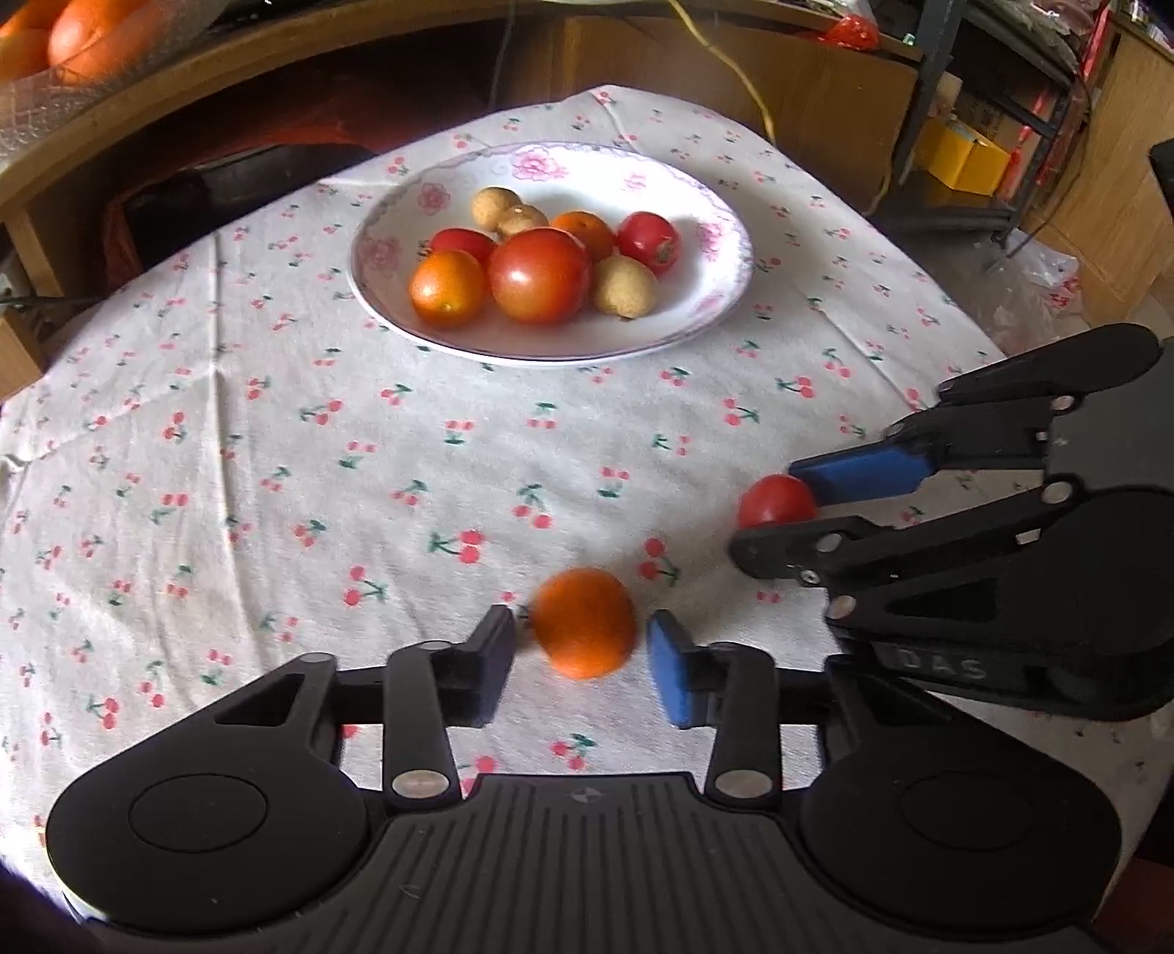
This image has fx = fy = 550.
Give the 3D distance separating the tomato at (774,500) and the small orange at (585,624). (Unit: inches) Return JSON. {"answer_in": 3.0}
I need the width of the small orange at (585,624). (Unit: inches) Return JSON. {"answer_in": 1.1}
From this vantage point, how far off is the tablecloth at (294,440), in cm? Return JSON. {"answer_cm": 20.2}
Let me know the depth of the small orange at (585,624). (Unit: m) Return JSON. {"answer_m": 0.140}
